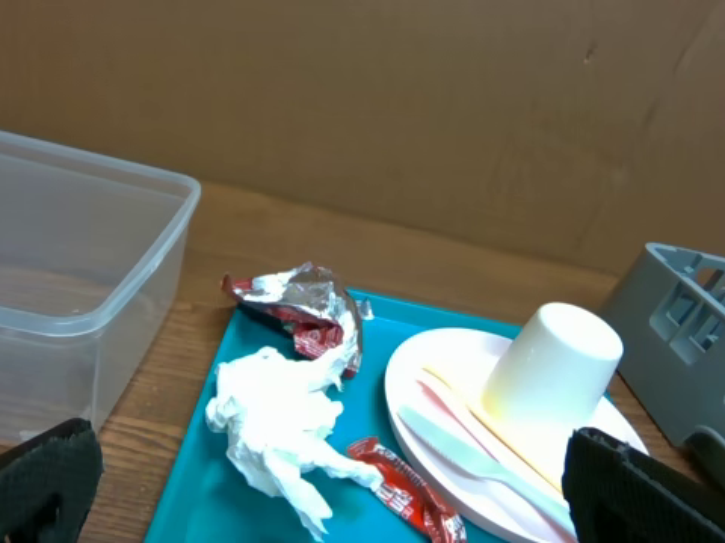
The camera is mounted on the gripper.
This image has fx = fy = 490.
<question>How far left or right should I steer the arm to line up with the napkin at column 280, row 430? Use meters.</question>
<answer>0.027 meters to the left</answer>
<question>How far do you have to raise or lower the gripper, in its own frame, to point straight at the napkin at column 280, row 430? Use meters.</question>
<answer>0.114 meters down</answer>
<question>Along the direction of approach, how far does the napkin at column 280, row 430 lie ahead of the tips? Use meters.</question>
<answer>0.122 meters</answer>
